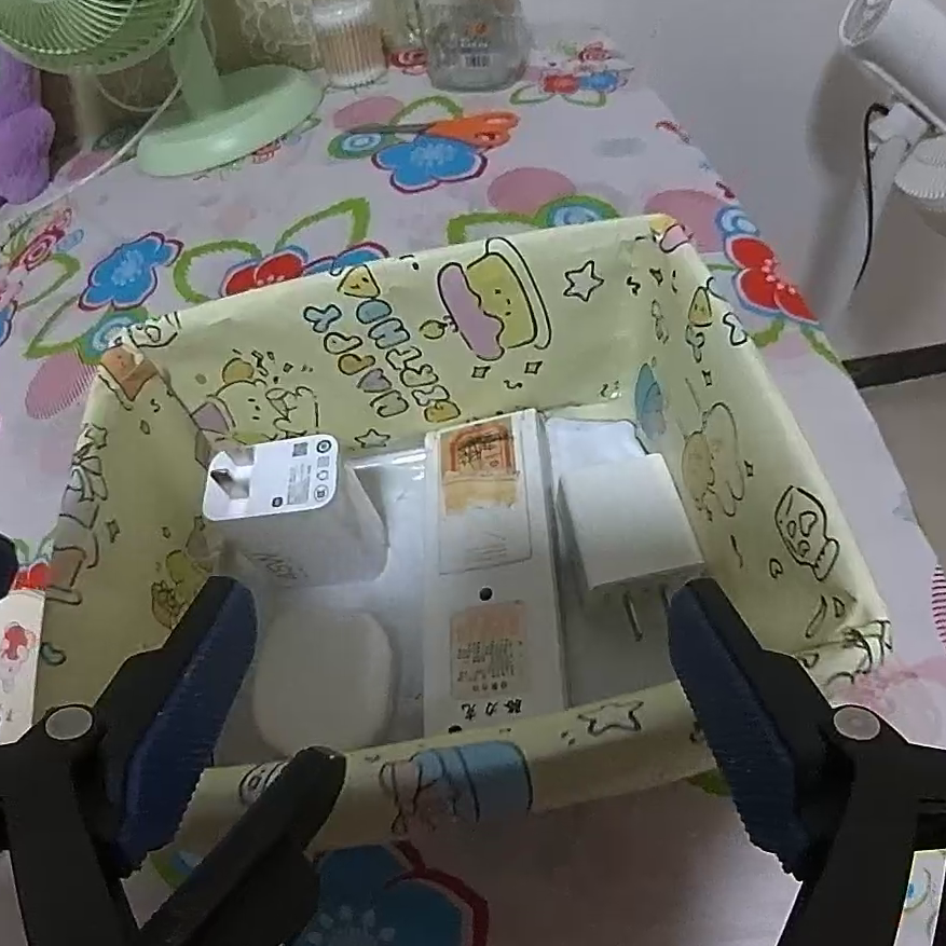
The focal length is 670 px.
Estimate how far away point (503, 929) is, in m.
0.160
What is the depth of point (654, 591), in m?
0.202
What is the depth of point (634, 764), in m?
0.110
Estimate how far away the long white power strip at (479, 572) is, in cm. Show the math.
Actual size ≈ 4.2 cm
Opposite edges: (426, 576), (553, 567)
Size in pixels = √((553 − 426)² + (576 − 567)²) = 127 px
Distance from the camera = focal length × actual size ÷ size in pixels = 670 × 4.2 ÷ 127 = 22.2 cm
